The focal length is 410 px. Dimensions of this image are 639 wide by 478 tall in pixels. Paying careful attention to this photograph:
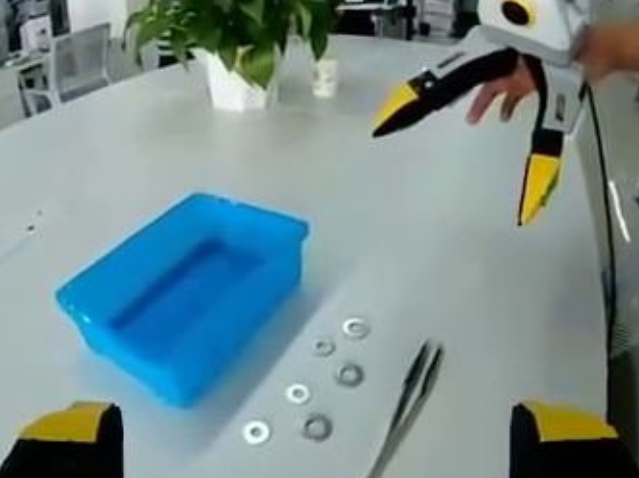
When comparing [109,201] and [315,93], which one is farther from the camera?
[315,93]

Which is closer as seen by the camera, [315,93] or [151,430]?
[151,430]

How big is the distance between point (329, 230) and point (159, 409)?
23.7 centimetres

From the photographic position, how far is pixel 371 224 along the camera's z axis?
410 millimetres

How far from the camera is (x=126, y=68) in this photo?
2.472 meters

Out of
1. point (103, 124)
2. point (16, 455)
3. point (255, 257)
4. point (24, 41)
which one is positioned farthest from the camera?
point (24, 41)

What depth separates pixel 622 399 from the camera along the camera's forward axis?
239mm

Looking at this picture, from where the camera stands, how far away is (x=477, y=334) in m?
0.286

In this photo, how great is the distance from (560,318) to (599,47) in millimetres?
227

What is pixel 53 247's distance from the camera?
1.228 ft

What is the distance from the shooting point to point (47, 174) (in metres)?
0.530

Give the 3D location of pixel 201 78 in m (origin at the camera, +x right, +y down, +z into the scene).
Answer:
(-0.319, -0.435, 1.011)

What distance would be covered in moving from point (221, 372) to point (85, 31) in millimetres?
2560

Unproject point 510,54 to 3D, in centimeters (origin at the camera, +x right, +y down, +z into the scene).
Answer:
(14.8, -14.1, 26.7)

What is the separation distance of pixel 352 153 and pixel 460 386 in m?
0.383

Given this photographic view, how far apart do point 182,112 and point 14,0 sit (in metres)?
5.641

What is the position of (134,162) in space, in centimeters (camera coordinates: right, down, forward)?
(-27.2, -11.1, 54.8)

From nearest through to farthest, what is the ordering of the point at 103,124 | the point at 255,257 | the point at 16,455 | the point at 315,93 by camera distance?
the point at 16,455
the point at 255,257
the point at 103,124
the point at 315,93

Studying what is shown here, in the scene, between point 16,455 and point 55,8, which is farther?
point 55,8

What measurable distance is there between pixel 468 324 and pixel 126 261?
10.65 inches

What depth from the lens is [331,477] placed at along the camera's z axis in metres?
0.201

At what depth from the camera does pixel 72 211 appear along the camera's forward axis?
435 millimetres

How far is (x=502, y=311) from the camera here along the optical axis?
0.999 feet
